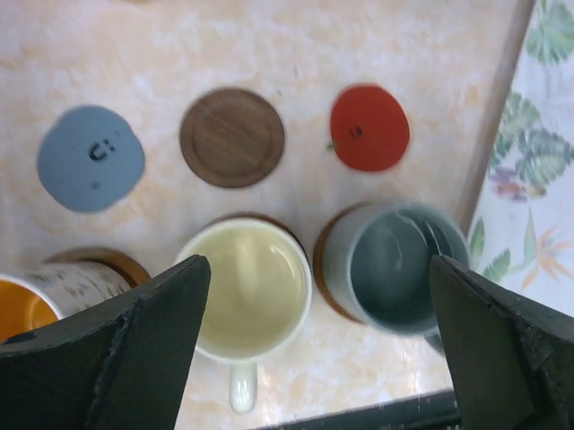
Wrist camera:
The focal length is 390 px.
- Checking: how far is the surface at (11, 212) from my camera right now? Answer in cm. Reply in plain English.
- Seen from the camera, the surface at (11, 212) lies at a depth of 33.3 centimetres.
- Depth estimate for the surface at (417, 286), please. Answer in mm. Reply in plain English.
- In camera coordinates, the surface at (417, 286) has a depth of 330 millimetres.
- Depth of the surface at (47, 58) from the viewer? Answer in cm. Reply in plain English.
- From where the picture was taken, the surface at (47, 58) is about 34.3 centimetres away.
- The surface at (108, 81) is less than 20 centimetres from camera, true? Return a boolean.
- false
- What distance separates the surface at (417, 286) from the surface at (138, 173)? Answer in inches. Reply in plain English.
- Taking depth into account, the surface at (417, 286) and the surface at (138, 173) are 10.2 inches apart.
